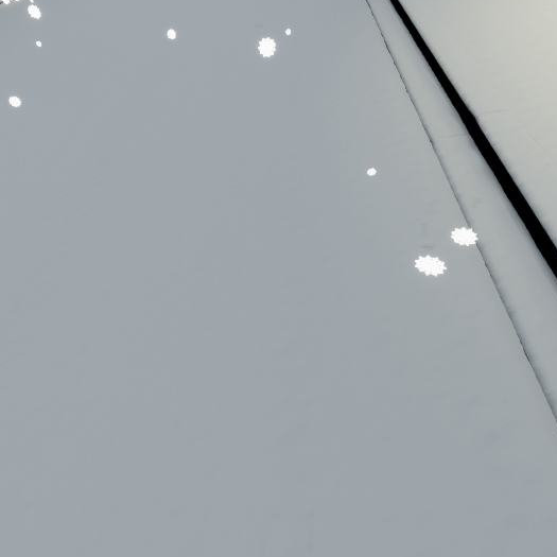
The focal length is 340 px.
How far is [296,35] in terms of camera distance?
263 inches

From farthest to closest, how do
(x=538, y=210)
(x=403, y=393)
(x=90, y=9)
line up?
1. (x=90, y=9)
2. (x=538, y=210)
3. (x=403, y=393)

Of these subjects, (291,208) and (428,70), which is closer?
(291,208)

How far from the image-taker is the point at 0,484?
2386mm

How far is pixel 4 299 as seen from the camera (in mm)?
3510

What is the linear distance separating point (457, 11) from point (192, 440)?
23.5 ft

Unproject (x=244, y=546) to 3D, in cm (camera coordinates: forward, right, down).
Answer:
(198, -20, 156)

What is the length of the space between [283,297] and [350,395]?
3.23 ft

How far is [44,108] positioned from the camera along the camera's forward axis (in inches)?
257

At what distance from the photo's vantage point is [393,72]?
5123mm

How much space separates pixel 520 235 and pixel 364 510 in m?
2.47

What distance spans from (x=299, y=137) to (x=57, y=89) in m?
5.98

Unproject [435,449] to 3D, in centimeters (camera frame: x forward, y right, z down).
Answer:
(213, 97, 106)

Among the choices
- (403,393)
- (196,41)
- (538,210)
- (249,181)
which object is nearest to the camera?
(403,393)

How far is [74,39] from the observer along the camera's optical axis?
9.19 meters

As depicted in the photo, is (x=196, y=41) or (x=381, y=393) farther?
(x=196, y=41)

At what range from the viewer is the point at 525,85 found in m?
3.89

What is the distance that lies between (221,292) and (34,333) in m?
1.83

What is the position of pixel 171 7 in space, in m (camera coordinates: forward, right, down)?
(9.54, -3.06, -7.70)

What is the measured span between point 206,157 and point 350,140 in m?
1.90

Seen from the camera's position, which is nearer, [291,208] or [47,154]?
[291,208]

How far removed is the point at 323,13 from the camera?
7.22m

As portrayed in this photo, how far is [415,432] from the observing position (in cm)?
221
